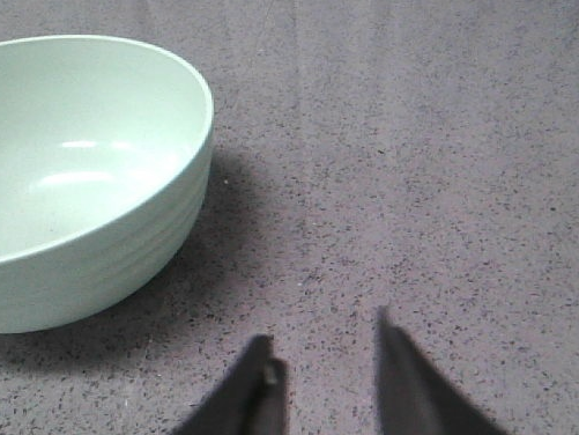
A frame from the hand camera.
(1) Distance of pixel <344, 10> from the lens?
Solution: about 0.605 m
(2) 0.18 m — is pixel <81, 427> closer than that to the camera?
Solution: no
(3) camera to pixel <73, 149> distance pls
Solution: about 0.392 m
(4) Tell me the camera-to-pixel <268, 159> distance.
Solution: about 0.420 m
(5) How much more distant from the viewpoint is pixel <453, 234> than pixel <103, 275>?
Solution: about 0.094 m
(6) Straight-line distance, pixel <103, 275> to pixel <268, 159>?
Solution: about 0.189 m
